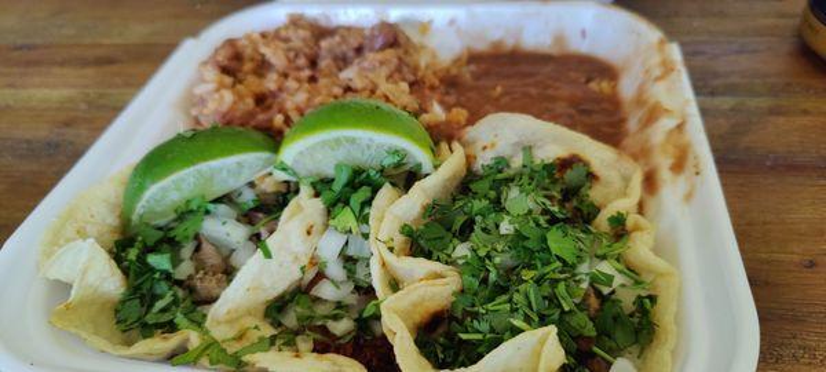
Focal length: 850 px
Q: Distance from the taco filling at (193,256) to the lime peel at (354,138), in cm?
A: 6.8 centimeters
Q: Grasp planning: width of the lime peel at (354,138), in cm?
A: 2.2 centimeters
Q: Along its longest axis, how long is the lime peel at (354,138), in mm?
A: 48 millimeters
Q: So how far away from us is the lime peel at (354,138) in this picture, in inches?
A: 11.0 inches
